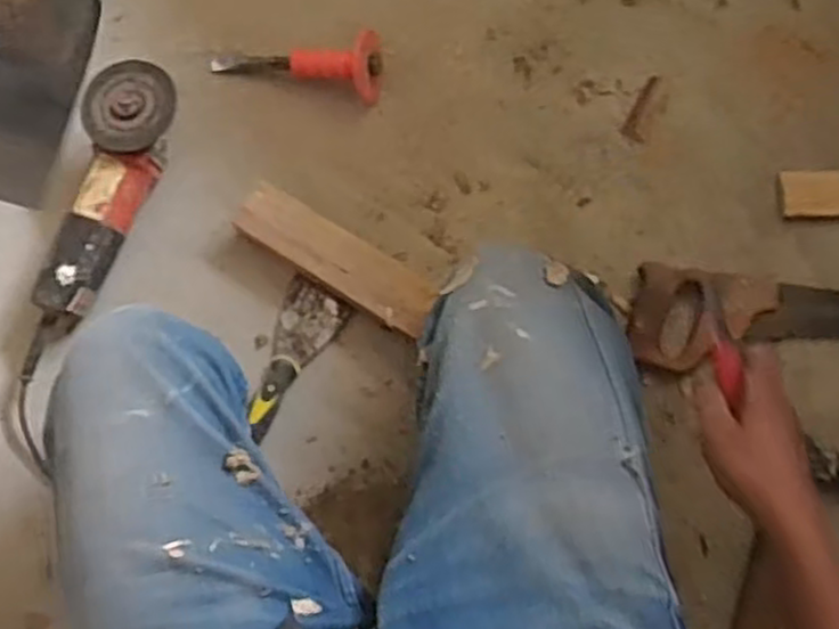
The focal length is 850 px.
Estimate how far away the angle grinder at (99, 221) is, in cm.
89.5
